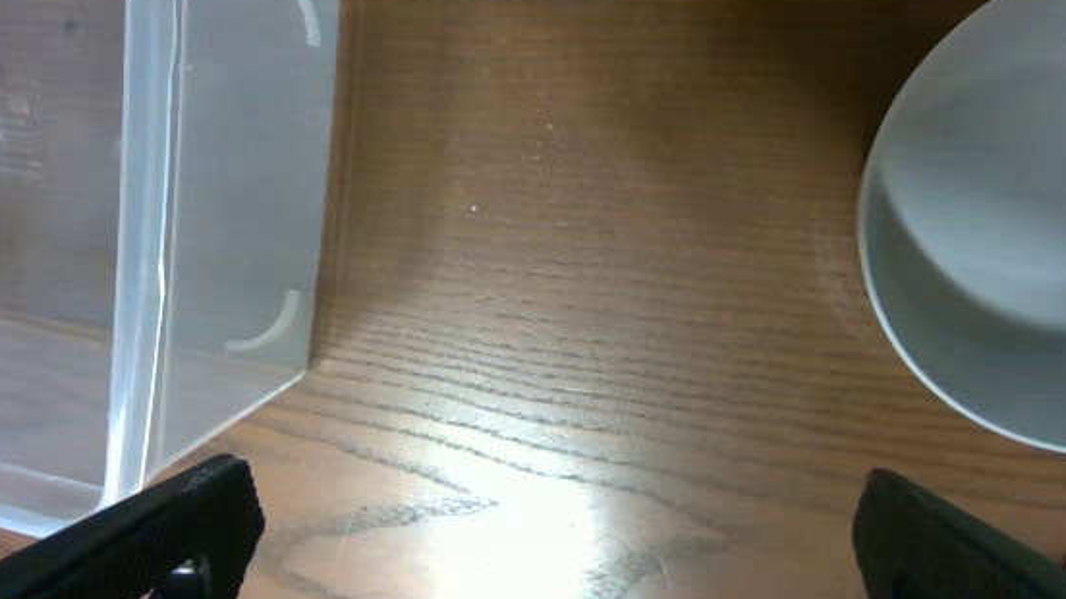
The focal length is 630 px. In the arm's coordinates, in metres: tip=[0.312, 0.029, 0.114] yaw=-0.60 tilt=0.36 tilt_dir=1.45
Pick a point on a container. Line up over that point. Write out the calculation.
Container: at (1012, 221)
Spot straight below the gripper: (610, 344)
Error right in the image ≈ 0.122 m
Error up in the image ≈ 0.045 m
Image right, in the arm's axes = (cos(yaw), sin(yaw)) = (cos(-0.60), sin(-0.60)) = (0.825, -0.565)
Image up, in the arm's axes = (-sin(yaw), cos(yaw)) = (0.565, 0.825)
Move = error right × image right + error up × image up = 0.122 × (0.825, -0.565) + 0.045 × (0.565, 0.825) = (0.126, -0.032) m
Goal = tip + move = (0.312, 0.029) + (0.126, -0.032) = (0.438, -0.003) m
Length of the move = √(0.126² + (-0.032)²) = 0.130 m
Lined up before the move (within 0.02 m)? 0.130 ≥ 0.02, so no
